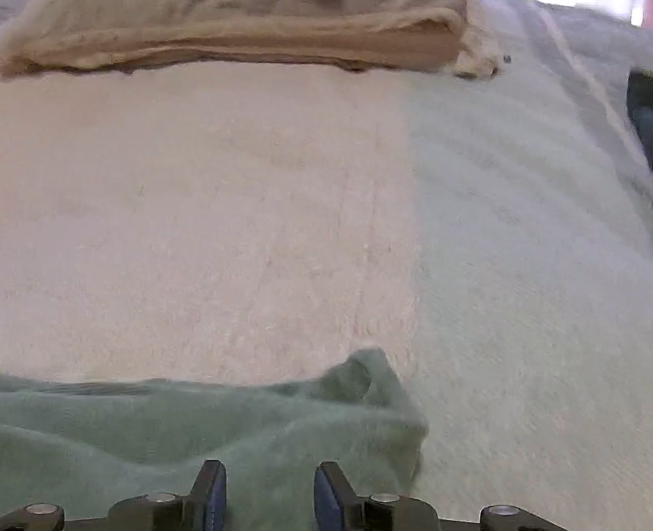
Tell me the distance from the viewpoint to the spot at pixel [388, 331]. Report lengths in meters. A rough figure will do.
0.30 m
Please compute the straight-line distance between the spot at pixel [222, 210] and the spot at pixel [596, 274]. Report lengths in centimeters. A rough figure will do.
27 cm
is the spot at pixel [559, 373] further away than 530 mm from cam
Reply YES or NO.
NO
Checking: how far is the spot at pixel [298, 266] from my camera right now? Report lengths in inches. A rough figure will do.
14 in
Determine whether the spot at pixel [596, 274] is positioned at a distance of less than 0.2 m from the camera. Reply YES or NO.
NO
